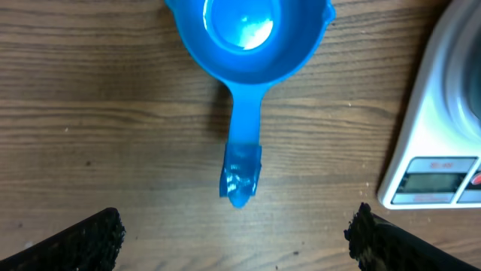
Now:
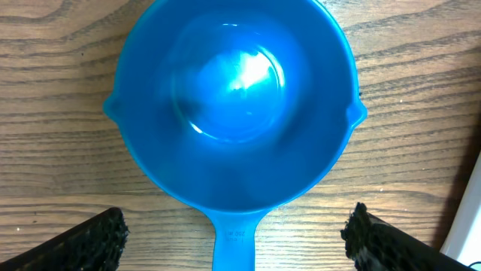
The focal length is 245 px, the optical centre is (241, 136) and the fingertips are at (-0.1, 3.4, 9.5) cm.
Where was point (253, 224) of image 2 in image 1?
[260, 95]
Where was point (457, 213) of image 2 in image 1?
[402, 126]
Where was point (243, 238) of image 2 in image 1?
[253, 104]
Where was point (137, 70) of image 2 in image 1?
out of view
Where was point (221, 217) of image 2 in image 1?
[238, 87]
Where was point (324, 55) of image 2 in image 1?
out of view
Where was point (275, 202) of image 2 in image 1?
[276, 78]
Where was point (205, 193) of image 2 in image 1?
[228, 69]
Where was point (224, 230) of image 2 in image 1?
[240, 98]
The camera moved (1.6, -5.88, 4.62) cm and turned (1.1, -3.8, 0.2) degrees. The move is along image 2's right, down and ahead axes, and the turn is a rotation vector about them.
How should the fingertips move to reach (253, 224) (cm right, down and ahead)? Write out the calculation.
Same point in image 1: (260, 95)
Lens distortion: small
Corrected for the turn = (260, 95) rotated by (-1.1, 3.8, -0.2) degrees = (276, 99)
Parallax in y = 99 - 224 = -125 px
Pixels from centre = 99 - 136 = -37 px
Depth = (focal length * move down - pixels from centre * move ahead) / parallax = (245 * (-5.88) - (-37) * 4.62) / (-125) = (-1440.6 - (-170.94)) / (-125) = -1269.66 / (-125) = 10.2 cm
Right of the camera = (x - centre x) * depth / focal length = (253 - 241) * 10.2 / 245 = 0.5 cm
Down from the camera = (y - centre y) * depth / focal length = (224 - 136) * 10.2 / 245 = 3.7 cm
Offset = (right, down, depth) - fingertips = (0.5, 3.7, 10.2) - (-0.1, 3.4, 9.5) = (0.6, 0.3, 0.7) cm
Would the fingertips close on that exact spot? yes
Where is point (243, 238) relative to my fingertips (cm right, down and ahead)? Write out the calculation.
Same point in image 1: (253, 104)
Lens distortion: small
Corrected for the turn = (253, 104) rotated by (-1.1, 3.8, -0.2) degrees = (269, 109)
Parallax in y = 109 - 238 = -129 px
Pixels from centre = 109 - 136 = -27 px
Depth = (focal length * move down - pixels from centre * move ahead) / parallax = (245 * (-5.88) - (-27) * 4.62) / (-129) = (-1440.6 - (-124.74)) / (-129) = -1315.86 / (-129) = 10.2 cm
Right of the camera = (x - centre x) * depth / focal length = (243 - 241) * 10.2 / 245 = 0.1 cm
Down from the camera = (y - centre y) * depth / focal length = (238 - 136) * 10.2 / 245 = 4.2 cm
Offset = (right, down, depth) - fingertips = (0.1, 4.2, 10.2) - (-0.1, 3.4, 9.5) = (0.2, 0.8, 0.7) cm
Would the fingertips close on that exact spot? maybe
